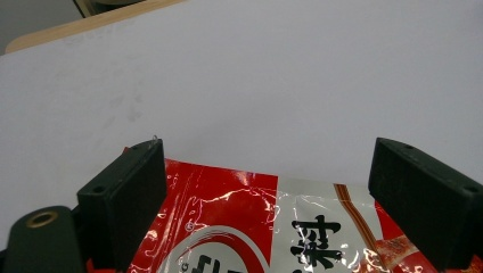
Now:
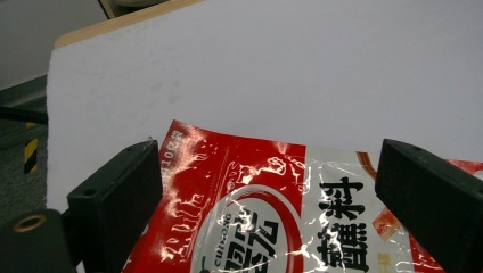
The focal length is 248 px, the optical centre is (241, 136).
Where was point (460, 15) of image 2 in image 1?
[441, 25]
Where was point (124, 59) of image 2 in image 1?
[82, 69]
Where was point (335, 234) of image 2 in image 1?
out of view
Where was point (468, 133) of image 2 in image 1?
[453, 158]
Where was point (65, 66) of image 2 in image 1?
[12, 76]
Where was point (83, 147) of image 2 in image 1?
[23, 175]
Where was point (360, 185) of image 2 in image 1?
[337, 226]
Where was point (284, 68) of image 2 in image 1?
[258, 81]
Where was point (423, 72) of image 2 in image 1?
[405, 87]
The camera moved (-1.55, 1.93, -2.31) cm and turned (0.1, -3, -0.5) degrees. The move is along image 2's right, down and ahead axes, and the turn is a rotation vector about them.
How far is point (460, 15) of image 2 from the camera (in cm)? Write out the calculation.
Match in image 1: (441, 25)
Lens distortion: small
Without the rotation = (441, 25) rotated by (-0.1, 3, 0.5) degrees = (464, 22)
Parallax in y = 22 - 15 = 7 px, too small to triangulate
Depth by eye ≈ 28.1 cm
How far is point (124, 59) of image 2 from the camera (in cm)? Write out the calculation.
Match in image 1: (82, 69)
Lens distortion: small
Without the rotation = (82, 69) rotated by (-0.1, 3, 0.5) degrees = (100, 70)
Parallax in x = 100 - 124 = -24 px
Pixels from centre = 100 - 241 = -141 px
Depth = (focal length × move right - pixels from centre × move ahead) / parallax = (248 × (-1.55) - (-141) × (-2.31)) / (-24) = (-384.4 - 325.71) / (-24) = -710.11 / (-24) = 29.6 cm
